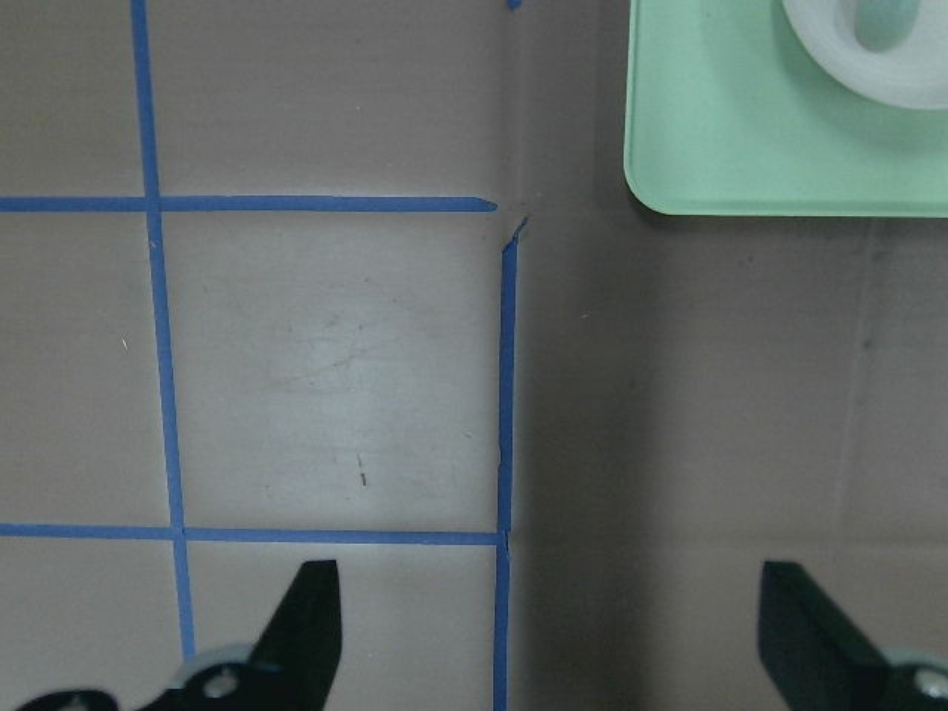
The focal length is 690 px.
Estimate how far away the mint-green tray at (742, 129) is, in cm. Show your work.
Physical size ~ 17.8 cm
Edges: (627, 106), (900, 108)
Size in the image = sqrt((900 - 627)**2 + (108 - 106)**2) = 273 px
Depth = focal length * physical size / size in the image = 690 * 17.8 / 273 = 45.0 cm
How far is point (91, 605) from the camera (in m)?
0.53
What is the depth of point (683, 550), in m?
0.51
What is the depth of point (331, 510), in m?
0.51
